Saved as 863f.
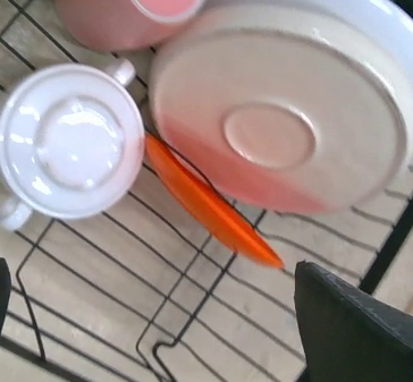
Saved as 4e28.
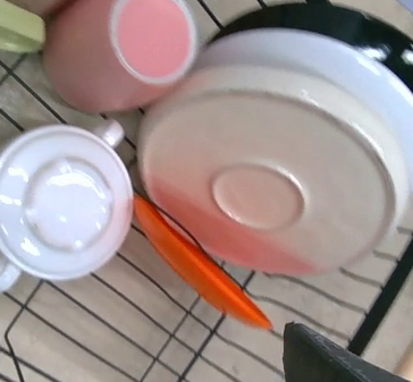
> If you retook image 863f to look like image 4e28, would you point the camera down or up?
up
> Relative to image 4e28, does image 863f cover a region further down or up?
down
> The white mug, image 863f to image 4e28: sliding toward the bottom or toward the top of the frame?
toward the bottom
